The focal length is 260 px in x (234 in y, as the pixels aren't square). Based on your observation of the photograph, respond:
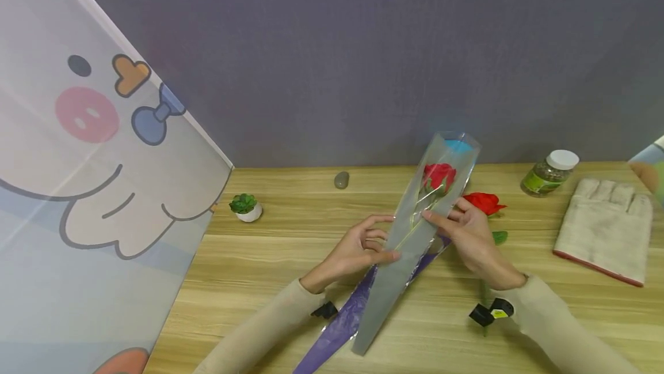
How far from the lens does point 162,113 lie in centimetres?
51.3

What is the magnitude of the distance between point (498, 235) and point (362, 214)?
0.288m

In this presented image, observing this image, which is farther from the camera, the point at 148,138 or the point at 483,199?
the point at 483,199

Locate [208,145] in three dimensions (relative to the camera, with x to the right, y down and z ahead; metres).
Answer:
(-0.323, -0.120, 0.675)

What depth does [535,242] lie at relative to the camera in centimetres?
51.6

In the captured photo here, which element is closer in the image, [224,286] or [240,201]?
[224,286]

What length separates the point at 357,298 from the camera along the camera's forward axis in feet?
1.623

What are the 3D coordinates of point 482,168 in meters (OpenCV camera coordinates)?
(0.382, -0.052, 0.661)

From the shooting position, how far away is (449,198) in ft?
1.463

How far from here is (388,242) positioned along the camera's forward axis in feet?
1.486

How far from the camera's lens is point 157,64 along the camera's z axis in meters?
0.475

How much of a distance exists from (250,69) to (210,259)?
45.8 cm

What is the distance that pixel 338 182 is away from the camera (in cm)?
68.3

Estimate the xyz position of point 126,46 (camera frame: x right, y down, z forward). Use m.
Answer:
(-0.349, -0.263, 0.443)

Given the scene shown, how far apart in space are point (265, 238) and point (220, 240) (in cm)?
11.2

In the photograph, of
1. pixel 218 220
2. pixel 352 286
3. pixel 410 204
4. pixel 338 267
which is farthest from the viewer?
pixel 218 220

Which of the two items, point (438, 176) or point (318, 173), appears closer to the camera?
point (438, 176)

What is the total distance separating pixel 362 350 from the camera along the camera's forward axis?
17.25 inches

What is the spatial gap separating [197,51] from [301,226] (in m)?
0.428

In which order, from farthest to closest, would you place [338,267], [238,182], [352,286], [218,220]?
[238,182], [218,220], [352,286], [338,267]

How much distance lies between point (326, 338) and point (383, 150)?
0.464 meters

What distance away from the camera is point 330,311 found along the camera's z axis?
0.451 metres

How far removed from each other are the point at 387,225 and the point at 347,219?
16.8cm
